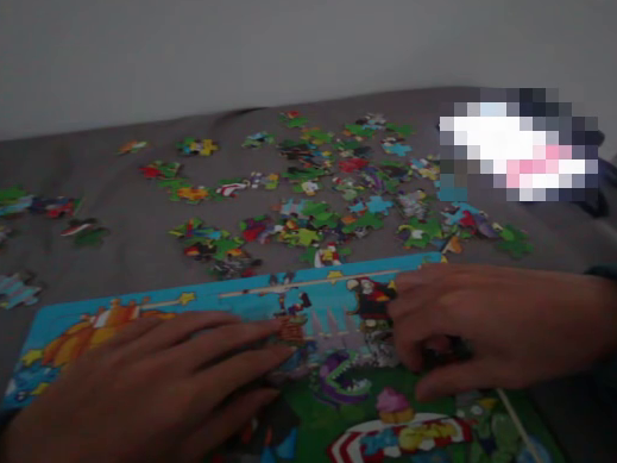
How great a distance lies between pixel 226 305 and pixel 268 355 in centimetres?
7.1

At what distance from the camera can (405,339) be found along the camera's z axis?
230mm

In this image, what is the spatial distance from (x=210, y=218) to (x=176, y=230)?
0.098 feet

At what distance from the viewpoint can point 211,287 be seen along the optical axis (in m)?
0.299

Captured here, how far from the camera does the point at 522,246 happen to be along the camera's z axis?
0.314m

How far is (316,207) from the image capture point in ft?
1.121

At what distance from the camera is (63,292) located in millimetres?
299

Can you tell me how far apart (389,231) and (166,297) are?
184 millimetres

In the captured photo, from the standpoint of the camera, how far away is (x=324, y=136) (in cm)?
40.5

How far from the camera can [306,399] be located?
24.6 centimetres

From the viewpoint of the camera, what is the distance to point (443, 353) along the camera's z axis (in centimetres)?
26.0

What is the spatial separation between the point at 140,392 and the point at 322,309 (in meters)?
0.130

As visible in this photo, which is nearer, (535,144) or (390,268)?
(390,268)

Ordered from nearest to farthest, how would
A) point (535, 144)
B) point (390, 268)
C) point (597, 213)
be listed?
point (390, 268)
point (597, 213)
point (535, 144)

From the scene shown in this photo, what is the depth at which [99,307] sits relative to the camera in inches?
11.40

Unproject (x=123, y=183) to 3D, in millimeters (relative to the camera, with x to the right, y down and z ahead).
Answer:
(-172, -60, 359)

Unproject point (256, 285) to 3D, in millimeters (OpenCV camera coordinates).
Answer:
(-38, 52, 298)

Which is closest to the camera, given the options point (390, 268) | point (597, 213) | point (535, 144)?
point (390, 268)

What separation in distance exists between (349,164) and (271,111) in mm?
143

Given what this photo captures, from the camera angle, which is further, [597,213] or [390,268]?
[597,213]

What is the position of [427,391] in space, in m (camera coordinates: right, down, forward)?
(0.068, 0.119, 0.233)

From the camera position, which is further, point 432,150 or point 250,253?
point 432,150

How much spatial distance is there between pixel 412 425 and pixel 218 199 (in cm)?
25.9
